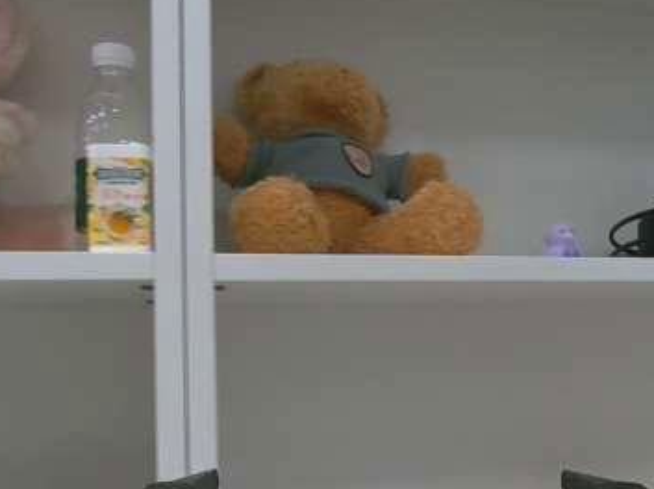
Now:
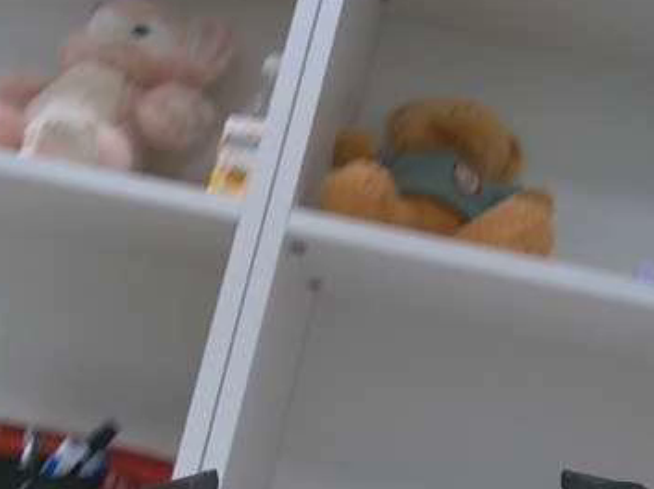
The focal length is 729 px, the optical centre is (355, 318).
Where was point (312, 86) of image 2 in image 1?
[198, 95]
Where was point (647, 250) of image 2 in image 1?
[520, 191]
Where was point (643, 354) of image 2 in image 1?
[546, 301]
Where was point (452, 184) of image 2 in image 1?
[347, 169]
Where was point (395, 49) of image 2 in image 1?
[220, 2]
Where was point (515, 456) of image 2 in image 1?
[442, 425]
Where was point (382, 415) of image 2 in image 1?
[304, 421]
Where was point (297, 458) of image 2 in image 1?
out of view
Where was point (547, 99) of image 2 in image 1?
[396, 43]
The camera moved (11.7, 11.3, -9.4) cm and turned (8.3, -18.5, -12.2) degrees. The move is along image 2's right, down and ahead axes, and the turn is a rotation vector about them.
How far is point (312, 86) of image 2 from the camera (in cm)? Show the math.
Match in image 1: (198, 95)
Lens distortion: small
Corrected for the turn = (198, 95) rotated by (-8.3, 18.5, 12.2) degrees = (474, 205)
Shift in x = 474 - 312 = 162 px
Pixels from centre = 474 - 355 = 119 px
Depth = (focal length × move right - pixels from centre × move ahead) / shift = (729 × 11.7 - 119 × (-9.4)) / 162 = (8529.3 - (-1118.6)) / 162 = 9647.9 / 162 = 59.6 cm
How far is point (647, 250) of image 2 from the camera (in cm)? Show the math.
Match in image 1: (520, 191)
Lens distortion: small
Corrected for the turn = (520, 191) rotated by (-8.3, 18.5, 12.2) degrees = (808, 357)
Shift in x = 808 - 647 = 161 px
Pixels from centre = 808 - 355 = 453 px
Depth = (focal length × move right - pixels from centre × move ahead) / shift = (729 × 11.7 - 453 × (-9.4)) / 161 = (8529.3 - (-4258.2)) / 161 = 12787.5 / 161 = 79.4 cm
